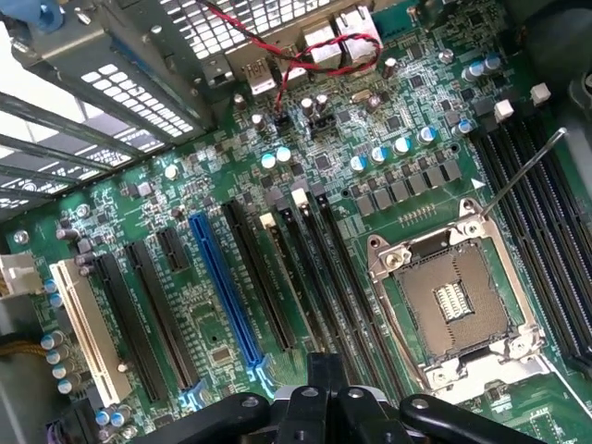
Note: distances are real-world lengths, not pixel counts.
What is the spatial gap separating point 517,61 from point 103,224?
0.847ft

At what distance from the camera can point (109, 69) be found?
0.12m

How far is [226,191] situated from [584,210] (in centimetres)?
20.2

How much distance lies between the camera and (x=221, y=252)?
213mm

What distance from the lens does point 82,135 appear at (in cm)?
15.9

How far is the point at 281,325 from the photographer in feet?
0.66

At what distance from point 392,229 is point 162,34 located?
149 mm

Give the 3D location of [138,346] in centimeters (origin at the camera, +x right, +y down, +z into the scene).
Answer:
(-9.0, 6.9, 20.7)

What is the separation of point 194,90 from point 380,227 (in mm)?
125

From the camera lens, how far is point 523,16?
195 mm

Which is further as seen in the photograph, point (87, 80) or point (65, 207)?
point (65, 207)

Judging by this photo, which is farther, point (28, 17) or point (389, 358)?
point (389, 358)

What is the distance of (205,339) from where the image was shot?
0.21 meters

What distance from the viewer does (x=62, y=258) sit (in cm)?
21.7

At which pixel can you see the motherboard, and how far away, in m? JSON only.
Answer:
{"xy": [184, 199], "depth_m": 0.214}

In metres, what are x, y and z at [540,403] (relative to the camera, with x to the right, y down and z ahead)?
(0.139, 0.101, 0.204)

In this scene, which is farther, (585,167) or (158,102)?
(585,167)

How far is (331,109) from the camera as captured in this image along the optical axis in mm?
210
